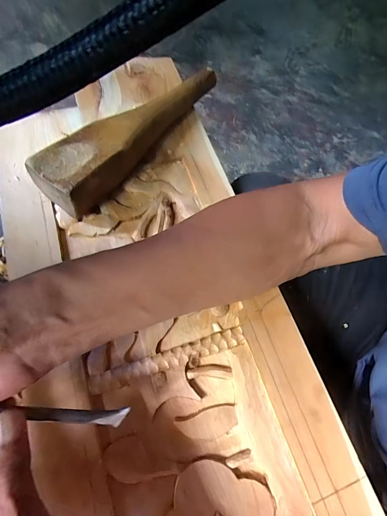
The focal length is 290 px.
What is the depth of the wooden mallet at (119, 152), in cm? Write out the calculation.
Endpoints: (36, 186), (216, 78)
Actual span ~ 24.7 cm
Span in the image = sqrt((216 - 36)**2 + (186 - 78)**2) = 210 px
Depth = focal length * actual span / span in the image = 290 * 24.7 / 210 = 34.1 cm
